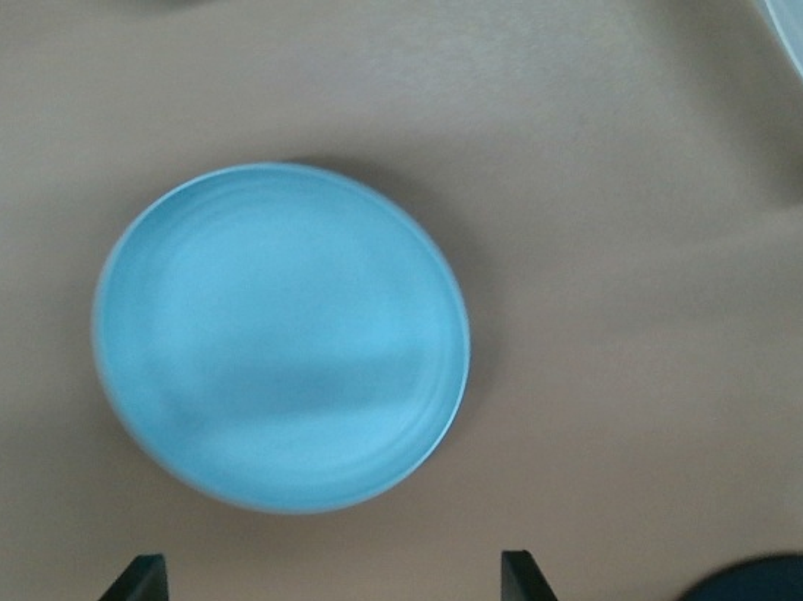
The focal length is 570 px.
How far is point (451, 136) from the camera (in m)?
0.282
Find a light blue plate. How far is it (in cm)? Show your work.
Pixel: (284, 342)
Edges: (112, 253), (451, 422)
Span in pixels = √((451 − 112)² + (422 − 253)²) = 379 px
Actual span ≈ 20.9 cm
Depth = focal length × actual span / span in pixels = 570 × 20.9 / 379 = 31.4 cm
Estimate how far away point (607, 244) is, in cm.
30.0
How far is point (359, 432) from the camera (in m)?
0.347
